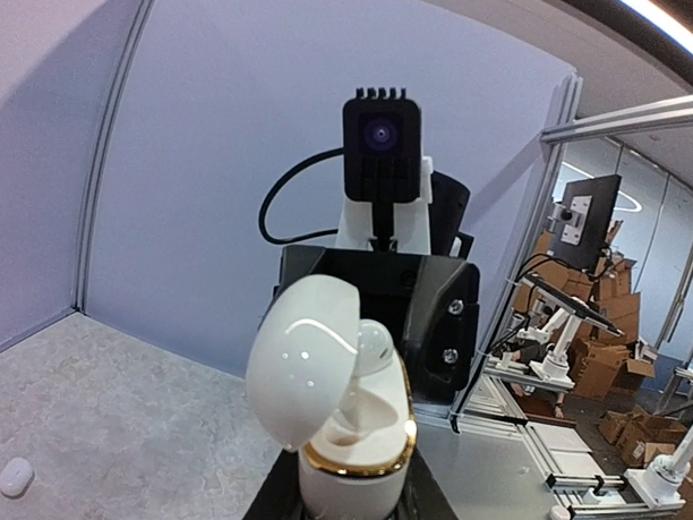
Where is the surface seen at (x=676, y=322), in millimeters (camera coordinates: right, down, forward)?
(4155, 791, 3579)

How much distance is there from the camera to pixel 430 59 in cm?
74.6

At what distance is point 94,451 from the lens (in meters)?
0.461

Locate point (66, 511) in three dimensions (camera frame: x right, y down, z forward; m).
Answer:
(-0.369, 0.332, 0.339)

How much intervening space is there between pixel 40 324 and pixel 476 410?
45.08 inches

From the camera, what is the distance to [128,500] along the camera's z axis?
40.8cm

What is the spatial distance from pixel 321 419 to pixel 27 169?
838 mm

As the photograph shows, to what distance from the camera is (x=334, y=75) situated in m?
0.761

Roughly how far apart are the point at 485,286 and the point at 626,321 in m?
3.900

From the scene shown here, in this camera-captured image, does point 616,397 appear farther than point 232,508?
Yes

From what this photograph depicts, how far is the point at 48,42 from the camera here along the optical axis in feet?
1.625

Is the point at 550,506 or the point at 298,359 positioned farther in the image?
the point at 550,506

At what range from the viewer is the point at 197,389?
73.0 cm

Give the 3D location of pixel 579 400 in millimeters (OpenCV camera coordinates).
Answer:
(2294, 1389, 3160)

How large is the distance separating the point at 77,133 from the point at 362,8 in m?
0.700

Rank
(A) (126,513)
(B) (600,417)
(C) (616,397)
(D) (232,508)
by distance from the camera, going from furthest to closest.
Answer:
(C) (616,397) → (B) (600,417) → (D) (232,508) → (A) (126,513)

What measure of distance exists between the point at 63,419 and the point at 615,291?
4.518 m

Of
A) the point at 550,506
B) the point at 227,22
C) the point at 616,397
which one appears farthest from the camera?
the point at 616,397

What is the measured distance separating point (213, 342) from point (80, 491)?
20.34 inches

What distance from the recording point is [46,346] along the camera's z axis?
63.8 cm

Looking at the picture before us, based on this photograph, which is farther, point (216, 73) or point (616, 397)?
point (616, 397)

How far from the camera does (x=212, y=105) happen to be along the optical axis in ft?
2.559

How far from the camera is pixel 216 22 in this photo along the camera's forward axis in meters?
0.739
